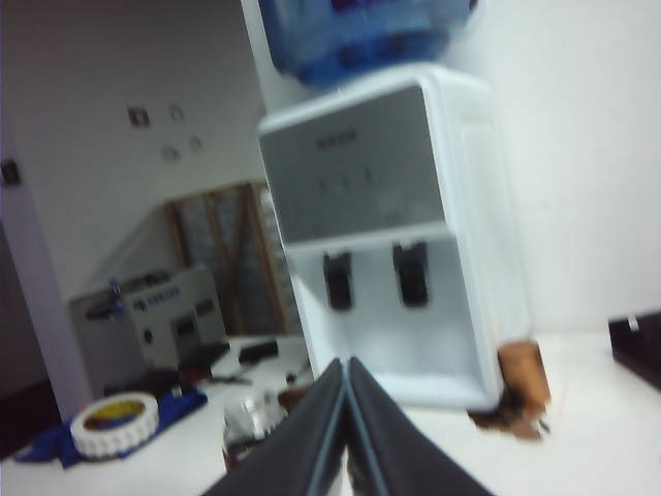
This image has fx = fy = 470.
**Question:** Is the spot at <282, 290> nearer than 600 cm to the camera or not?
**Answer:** yes

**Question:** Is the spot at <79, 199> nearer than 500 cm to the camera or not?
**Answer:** yes

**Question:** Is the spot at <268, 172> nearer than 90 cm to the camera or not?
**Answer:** yes

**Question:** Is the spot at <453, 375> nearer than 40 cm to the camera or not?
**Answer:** no

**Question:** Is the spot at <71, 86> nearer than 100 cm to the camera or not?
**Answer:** no

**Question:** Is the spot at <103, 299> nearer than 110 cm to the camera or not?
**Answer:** no

